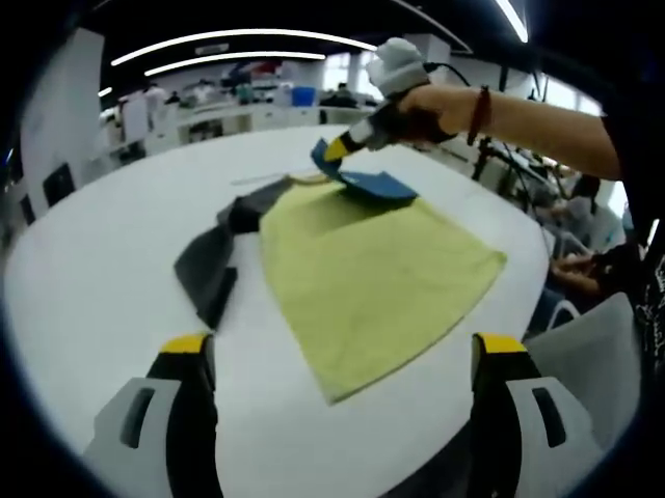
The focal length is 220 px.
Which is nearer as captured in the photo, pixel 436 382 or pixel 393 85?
pixel 436 382

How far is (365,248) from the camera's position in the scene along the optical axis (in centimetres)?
31.4

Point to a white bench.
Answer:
[94, 280]

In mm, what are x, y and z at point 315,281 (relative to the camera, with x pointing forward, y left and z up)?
(258, 30, -45)

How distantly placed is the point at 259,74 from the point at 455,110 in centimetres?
634.4

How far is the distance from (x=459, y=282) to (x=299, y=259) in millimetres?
224

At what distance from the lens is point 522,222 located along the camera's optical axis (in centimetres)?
47.7

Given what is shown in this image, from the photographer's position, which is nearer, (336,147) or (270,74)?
(336,147)

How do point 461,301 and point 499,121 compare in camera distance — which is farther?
point 461,301

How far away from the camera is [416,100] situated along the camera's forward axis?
7.61 inches

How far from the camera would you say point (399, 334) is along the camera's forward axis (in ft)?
0.696

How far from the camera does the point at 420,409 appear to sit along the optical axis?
14.8cm

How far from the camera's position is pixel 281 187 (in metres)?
0.433

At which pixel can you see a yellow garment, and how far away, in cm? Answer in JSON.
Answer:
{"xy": [369, 274], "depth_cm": 27.6}

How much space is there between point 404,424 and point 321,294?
0.545 feet

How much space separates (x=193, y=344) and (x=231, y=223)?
0.266 meters

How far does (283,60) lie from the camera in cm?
431.2

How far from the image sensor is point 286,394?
6.06 inches

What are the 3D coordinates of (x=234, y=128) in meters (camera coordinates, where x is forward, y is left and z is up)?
(3.635, 2.146, 2.332)
